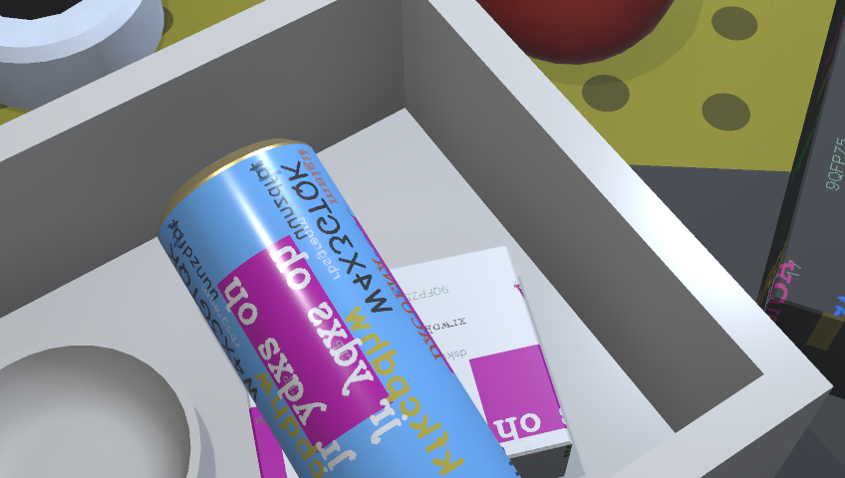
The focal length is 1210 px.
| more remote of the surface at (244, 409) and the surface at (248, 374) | the surface at (244, 409) |
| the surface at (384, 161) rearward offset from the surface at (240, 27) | 0.060m |
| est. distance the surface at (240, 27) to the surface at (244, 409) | 0.122m |
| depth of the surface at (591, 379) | 0.393m |
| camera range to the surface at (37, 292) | 0.408m |
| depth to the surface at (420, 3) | 0.393m |
